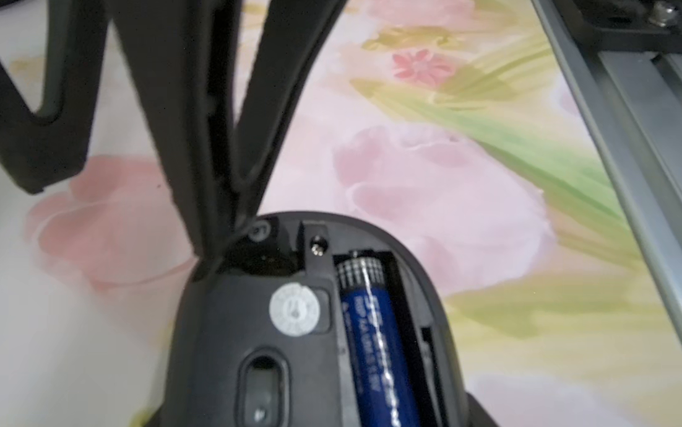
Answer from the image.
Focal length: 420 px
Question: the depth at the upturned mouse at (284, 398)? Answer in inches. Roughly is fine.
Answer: Estimated at 3 inches.

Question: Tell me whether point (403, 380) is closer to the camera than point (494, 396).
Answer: Yep.

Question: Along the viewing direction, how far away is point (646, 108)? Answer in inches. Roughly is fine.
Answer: Depth: 7 inches.

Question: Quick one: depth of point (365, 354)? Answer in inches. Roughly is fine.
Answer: Depth: 3 inches.

